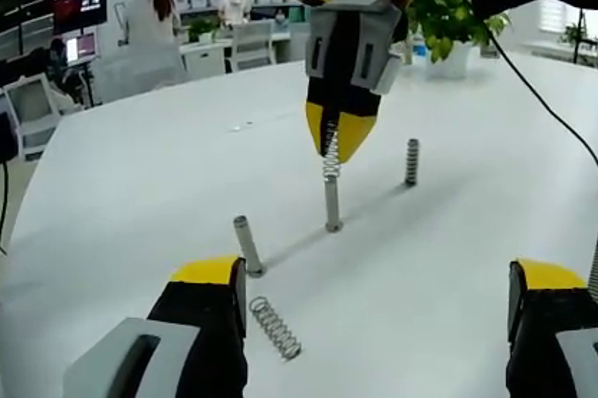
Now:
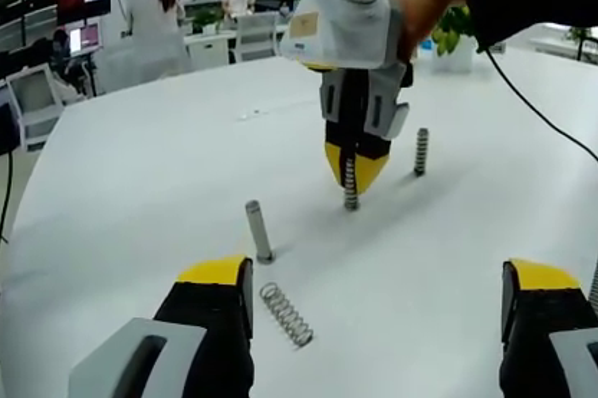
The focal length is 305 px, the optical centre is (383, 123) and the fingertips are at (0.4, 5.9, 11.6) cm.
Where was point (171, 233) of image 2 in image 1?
[164, 245]
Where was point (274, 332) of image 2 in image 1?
[263, 344]
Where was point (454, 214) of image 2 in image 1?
[446, 224]
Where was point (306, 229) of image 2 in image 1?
[297, 242]
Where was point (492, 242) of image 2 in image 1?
[485, 249]
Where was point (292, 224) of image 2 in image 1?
[282, 237]
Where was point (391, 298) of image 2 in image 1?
[381, 311]
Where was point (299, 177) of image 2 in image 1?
[290, 189]
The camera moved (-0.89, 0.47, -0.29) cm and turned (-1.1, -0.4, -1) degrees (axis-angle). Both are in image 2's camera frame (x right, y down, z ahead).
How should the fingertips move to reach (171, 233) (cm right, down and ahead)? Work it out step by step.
In image 1: (164, 245)
Lens distortion: too large to triangulate
Depth by eye: about 23.4 cm
Right of the camera: about -21.0 cm
Down from the camera: about 10.9 cm
Offset = (right, down, depth) - fingertips = (-21.0, 10.9, 23.4) - (0.4, 5.9, 11.6) = (-21.4, 5.0, 11.8) cm
Would closing now pinch that exact spot? no
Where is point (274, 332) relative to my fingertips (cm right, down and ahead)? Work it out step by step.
In image 1: (263, 344)
Lens distortion: too large to triangulate
Depth by eye: about 16.1 cm
Right of the camera: about -7.4 cm
Down from the camera: about 14.2 cm
Offset = (right, down, depth) - fingertips = (-7.4, 14.2, 16.1) - (0.4, 5.9, 11.6) = (-7.8, 8.3, 4.5) cm
Would closing now pinch that exact spot? no
